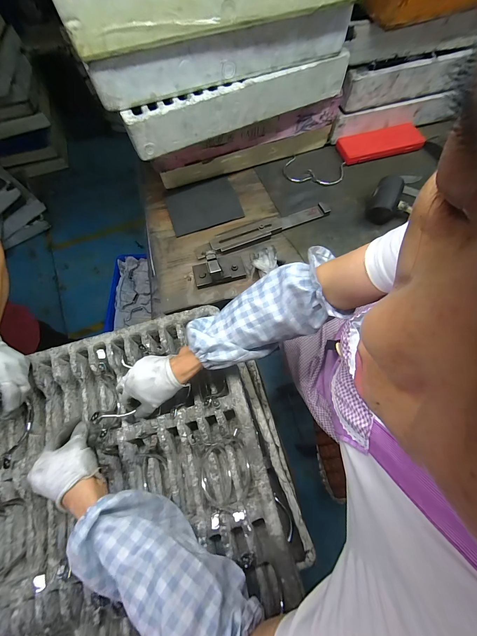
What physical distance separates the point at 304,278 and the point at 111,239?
1.773m

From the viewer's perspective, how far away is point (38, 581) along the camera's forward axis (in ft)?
1.200

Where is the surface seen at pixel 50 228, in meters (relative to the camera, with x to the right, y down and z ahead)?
(-1.342, -0.635, 1.828)

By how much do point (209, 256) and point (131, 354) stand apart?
294 millimetres

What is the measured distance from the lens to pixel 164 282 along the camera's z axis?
68.9 centimetres

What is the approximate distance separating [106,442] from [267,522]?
0.286 metres

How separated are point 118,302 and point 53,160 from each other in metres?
1.603

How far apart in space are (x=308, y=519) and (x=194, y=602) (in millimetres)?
923

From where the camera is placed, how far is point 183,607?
0.832 ft

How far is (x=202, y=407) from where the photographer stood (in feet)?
1.460

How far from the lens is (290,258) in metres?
0.704

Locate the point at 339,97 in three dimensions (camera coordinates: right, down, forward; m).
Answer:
(0.281, -0.614, 0.715)

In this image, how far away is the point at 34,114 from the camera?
1684 millimetres

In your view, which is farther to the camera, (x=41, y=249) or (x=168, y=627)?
(x=41, y=249)

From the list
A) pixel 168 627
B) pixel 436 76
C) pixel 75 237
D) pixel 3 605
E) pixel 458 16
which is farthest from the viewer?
pixel 75 237

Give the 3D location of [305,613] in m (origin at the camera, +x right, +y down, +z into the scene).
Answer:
(0.055, 0.244, 0.212)

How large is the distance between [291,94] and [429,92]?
20.89 inches

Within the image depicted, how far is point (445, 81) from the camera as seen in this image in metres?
0.783

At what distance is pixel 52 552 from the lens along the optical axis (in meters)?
0.404

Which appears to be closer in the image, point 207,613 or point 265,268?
point 207,613

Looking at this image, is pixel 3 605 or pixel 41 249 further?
pixel 41 249

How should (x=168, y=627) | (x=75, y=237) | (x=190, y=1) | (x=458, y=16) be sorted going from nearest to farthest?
(x=168, y=627) < (x=190, y=1) < (x=458, y=16) < (x=75, y=237)

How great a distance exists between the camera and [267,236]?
2.360ft
